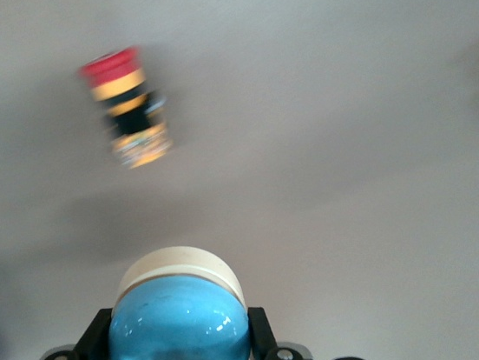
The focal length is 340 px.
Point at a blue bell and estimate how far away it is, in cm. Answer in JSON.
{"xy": [179, 335], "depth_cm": 11.7}
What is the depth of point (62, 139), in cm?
26.2
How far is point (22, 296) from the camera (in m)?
0.32
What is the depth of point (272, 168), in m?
0.29
